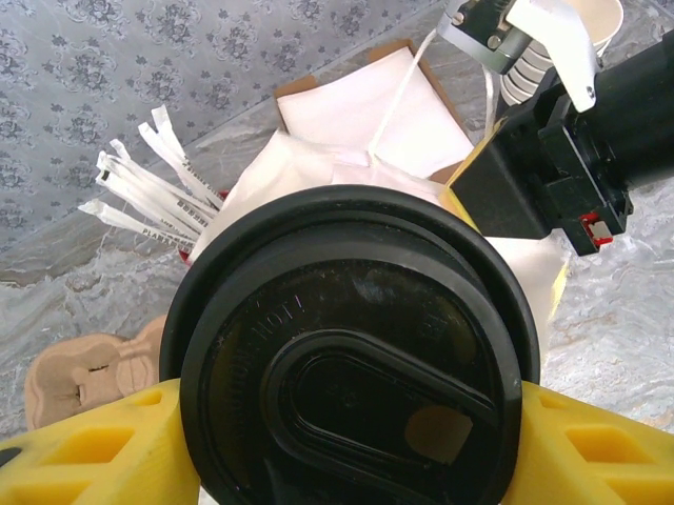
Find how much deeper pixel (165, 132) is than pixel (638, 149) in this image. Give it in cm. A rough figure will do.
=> 23cm
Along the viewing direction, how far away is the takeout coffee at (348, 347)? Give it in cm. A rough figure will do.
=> 8cm
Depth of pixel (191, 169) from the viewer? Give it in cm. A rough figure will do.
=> 43cm
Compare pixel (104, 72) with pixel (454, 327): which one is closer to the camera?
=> pixel (454, 327)
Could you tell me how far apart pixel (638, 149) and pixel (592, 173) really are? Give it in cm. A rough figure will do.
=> 2cm
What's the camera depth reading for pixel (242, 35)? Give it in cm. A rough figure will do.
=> 55cm
